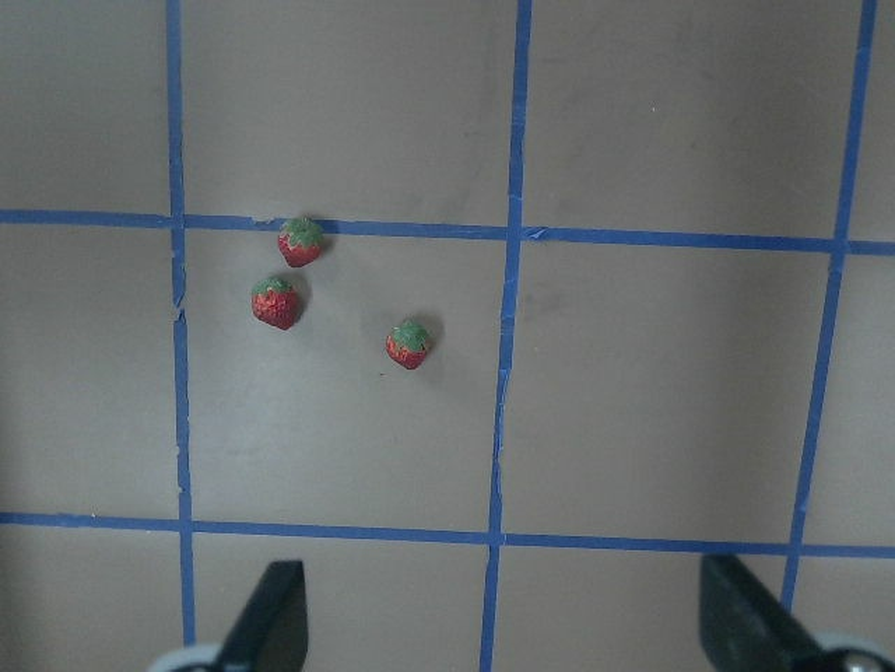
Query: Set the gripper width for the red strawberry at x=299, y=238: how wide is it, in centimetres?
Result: approximately 2.8 cm
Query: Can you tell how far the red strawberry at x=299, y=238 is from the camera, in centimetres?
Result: approximately 44.4 cm
